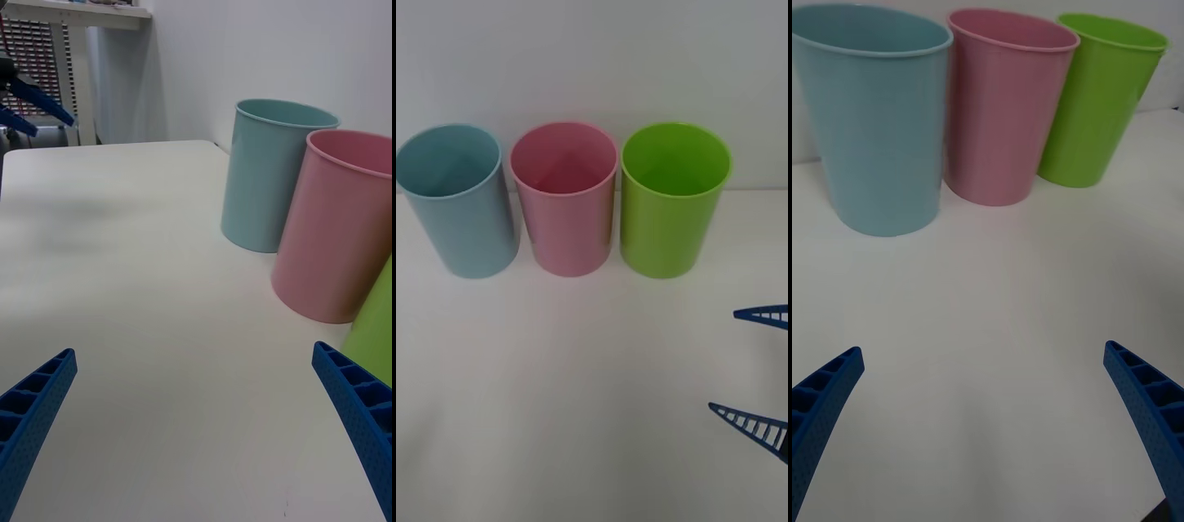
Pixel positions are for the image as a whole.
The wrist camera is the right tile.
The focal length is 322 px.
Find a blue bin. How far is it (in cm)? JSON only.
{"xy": [874, 122], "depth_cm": 31.9}
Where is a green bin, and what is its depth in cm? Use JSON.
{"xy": [1099, 98], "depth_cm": 46.1}
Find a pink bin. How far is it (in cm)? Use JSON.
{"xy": [1004, 106], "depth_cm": 39.4}
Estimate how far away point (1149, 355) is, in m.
0.364
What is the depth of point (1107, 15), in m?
0.589
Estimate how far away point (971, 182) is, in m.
0.488
